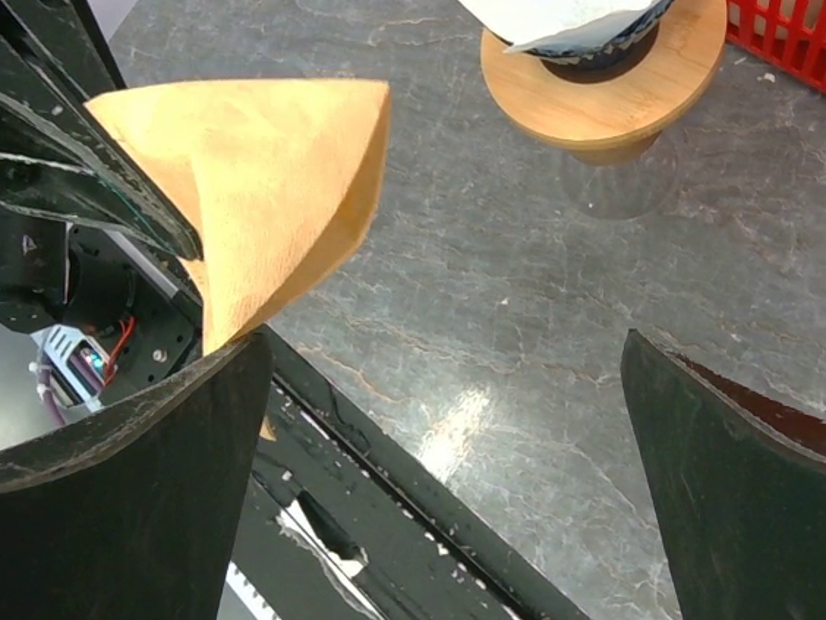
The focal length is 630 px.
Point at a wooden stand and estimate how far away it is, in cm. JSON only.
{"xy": [595, 116], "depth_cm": 29.9}
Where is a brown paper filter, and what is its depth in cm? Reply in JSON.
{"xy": [259, 153], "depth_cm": 14.1}
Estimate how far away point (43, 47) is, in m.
0.17
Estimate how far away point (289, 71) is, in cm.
57.2
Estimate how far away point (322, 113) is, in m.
0.14
